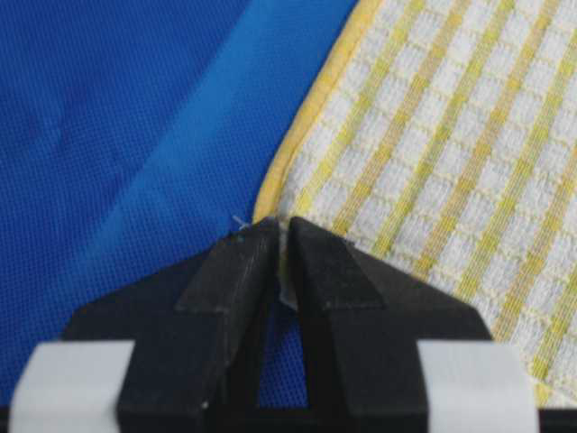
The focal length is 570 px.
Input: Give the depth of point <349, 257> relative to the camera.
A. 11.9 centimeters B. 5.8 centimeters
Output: A.
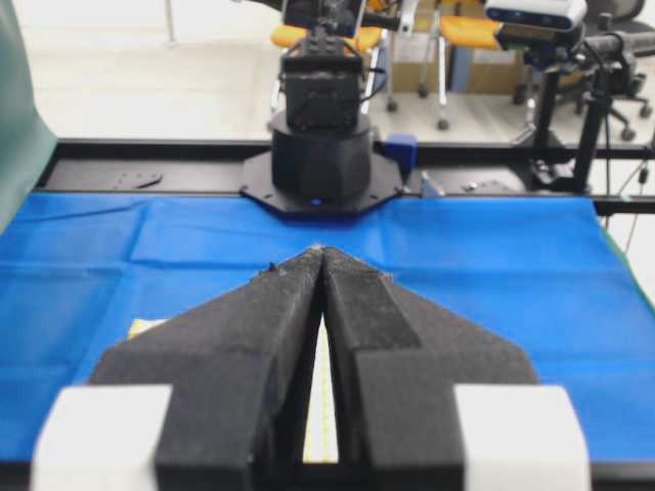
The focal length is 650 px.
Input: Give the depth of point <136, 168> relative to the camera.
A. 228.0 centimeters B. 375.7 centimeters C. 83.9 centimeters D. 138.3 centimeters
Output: C.
